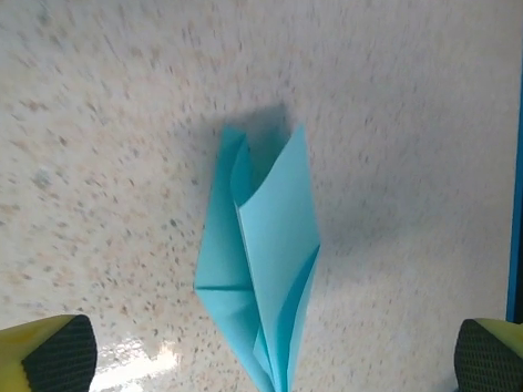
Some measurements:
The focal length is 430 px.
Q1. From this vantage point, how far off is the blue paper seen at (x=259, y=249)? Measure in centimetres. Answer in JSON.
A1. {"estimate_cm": 23.7}

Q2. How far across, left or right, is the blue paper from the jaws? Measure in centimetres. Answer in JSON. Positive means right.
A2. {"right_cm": -0.8}

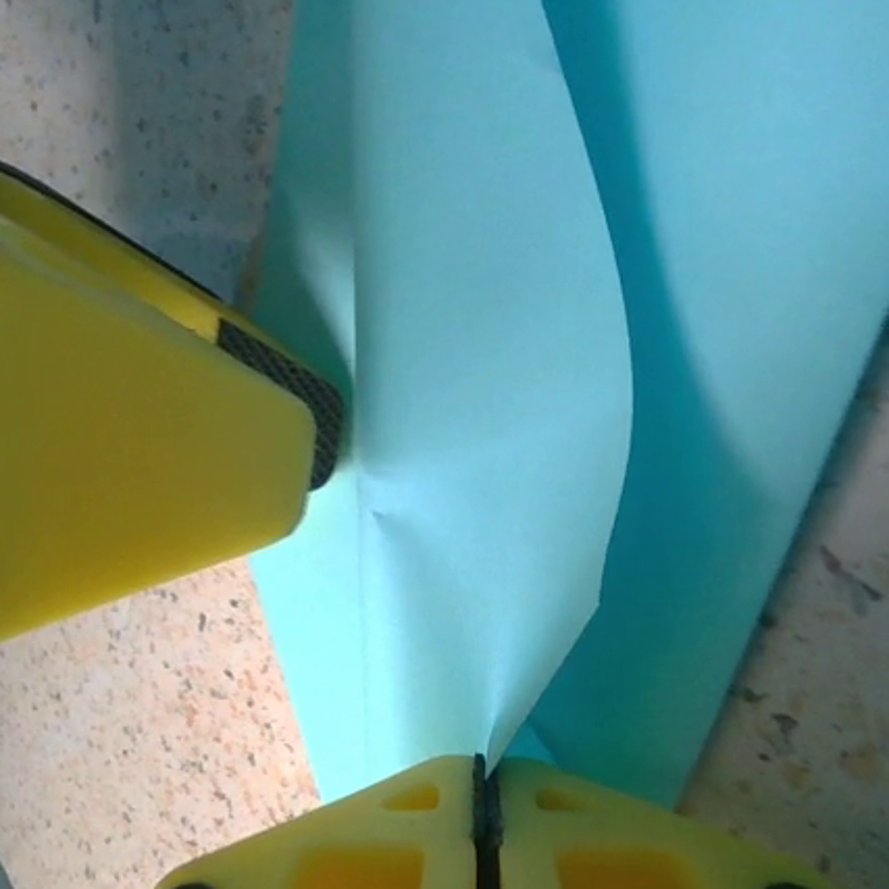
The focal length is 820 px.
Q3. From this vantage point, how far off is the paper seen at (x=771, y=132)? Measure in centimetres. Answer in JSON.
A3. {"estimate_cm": 7.2}

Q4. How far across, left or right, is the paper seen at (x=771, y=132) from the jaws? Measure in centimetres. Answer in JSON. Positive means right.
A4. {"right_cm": 2.5}

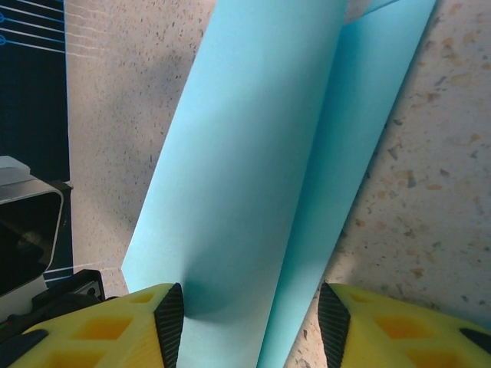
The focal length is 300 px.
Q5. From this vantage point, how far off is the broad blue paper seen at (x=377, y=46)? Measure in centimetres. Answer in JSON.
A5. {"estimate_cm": 8.3}

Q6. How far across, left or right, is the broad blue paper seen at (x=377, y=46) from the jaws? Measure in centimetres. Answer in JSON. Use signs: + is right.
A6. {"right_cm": 3.5}

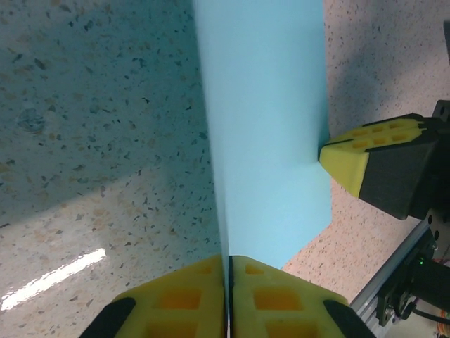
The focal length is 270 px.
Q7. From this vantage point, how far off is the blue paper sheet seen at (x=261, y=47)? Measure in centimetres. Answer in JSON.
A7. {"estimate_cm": 15.2}

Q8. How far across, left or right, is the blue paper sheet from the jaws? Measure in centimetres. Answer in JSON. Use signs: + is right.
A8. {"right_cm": 1.7}

